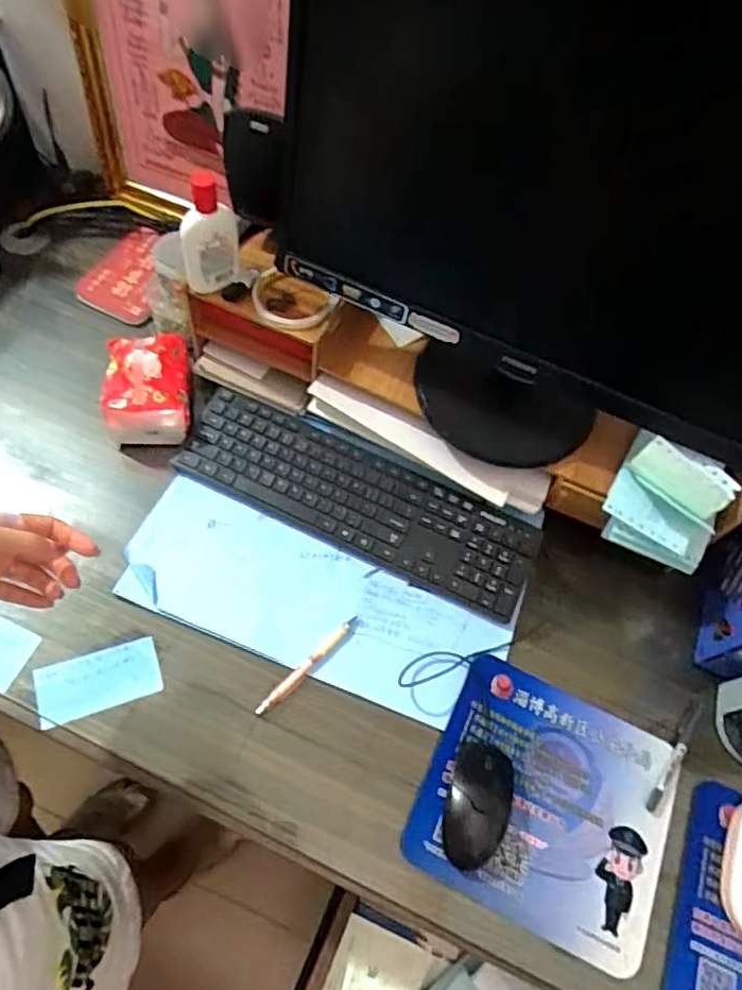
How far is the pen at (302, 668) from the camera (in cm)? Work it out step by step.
Edge pixels: (357, 617), (258, 716)
Actual size parallel to the image plane ≈ 14.5 cm
Size in the image = sqrt((357 - 258)^2 + (716 - 617)^2) = 140 px
Focal length ≈ 630 px
Distance from the camera = focal length * actual size / size in the image = 630 * 14.5 / 140 = 65.2 cm
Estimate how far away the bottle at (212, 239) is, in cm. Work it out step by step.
Edge pixels: (204, 168), (211, 294)
Actual size parallel to the image plane ≈ 13.0 cm
Size in the image = sqrt((211 - 204)^2 + (294 - 168)^2) = 126 px
Distance from the camera = focal length * actual size / size in the image = 630 * 13.0 / 126 = 65.0 cm
